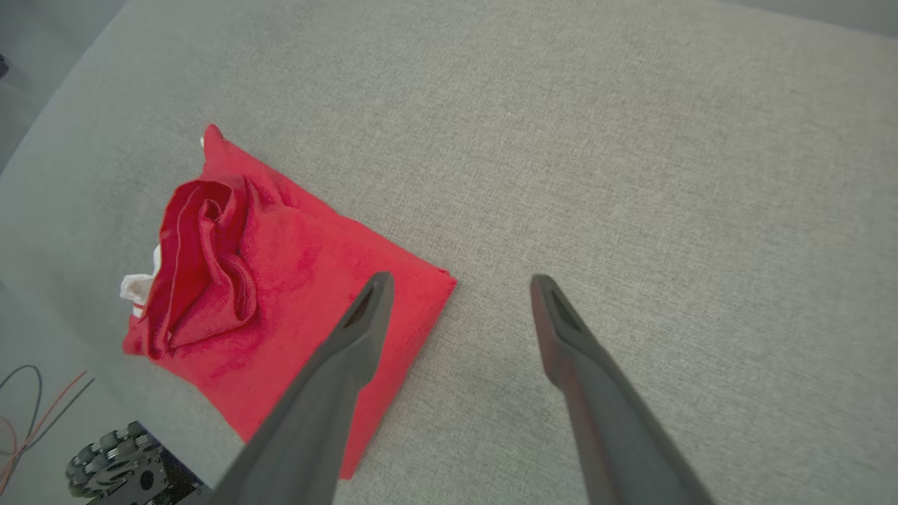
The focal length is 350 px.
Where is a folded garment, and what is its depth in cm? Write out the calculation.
Location: (281, 302)
Edge pixels: (219, 412), (331, 207)
Apparent size = √((331 − 219)² + (412 − 207)²) = 234 px
Actual size ≈ 14.7 cm
Depth = focal length × actual size ÷ apparent size = 350 × 14.7 ÷ 234 = 22.0 cm
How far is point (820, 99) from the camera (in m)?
0.21
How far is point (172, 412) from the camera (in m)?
0.26
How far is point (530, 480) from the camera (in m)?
0.19
